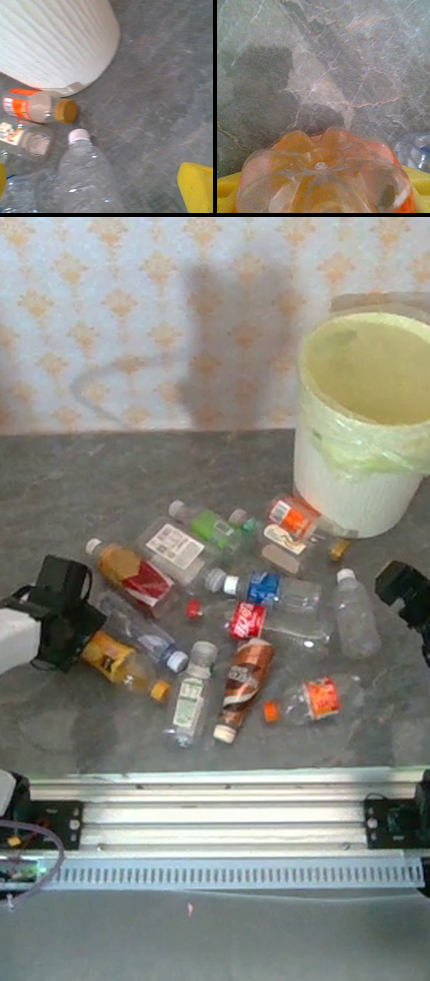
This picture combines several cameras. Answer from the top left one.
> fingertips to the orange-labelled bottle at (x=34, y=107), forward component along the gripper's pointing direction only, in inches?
7.8in ahead.
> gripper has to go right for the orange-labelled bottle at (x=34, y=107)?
No
